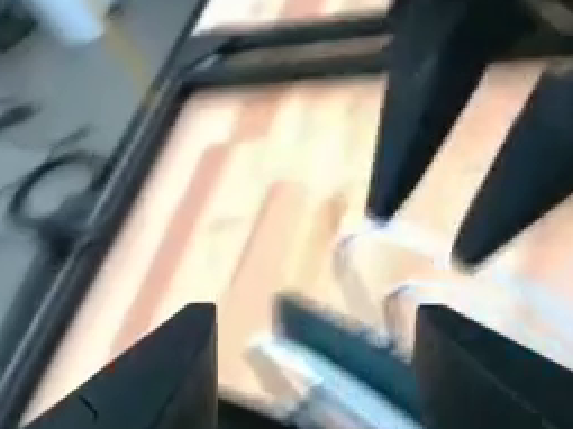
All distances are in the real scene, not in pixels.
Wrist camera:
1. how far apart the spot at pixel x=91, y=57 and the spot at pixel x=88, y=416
294.1 centimeters
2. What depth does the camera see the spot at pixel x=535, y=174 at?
Estimated at 24.1 centimeters.
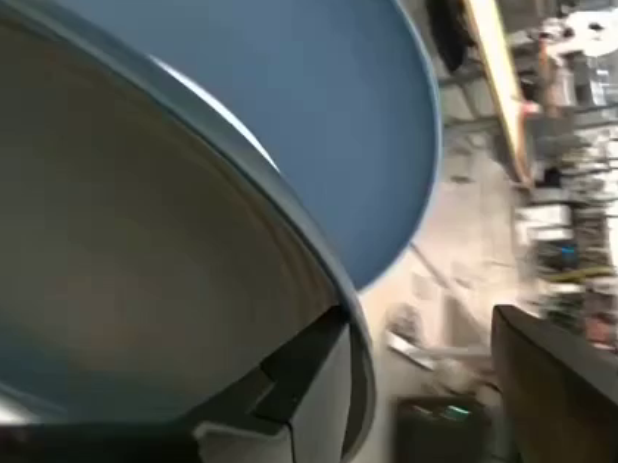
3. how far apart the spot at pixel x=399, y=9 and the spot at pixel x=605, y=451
20.2 centimeters
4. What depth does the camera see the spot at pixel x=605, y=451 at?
Estimated at 5.7 centimeters.
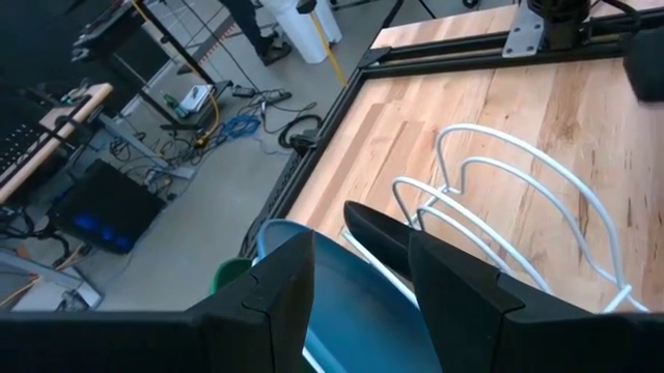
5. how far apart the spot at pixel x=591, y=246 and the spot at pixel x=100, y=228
271.3 centimeters
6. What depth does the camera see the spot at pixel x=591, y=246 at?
Estimated at 36.9 centimeters.
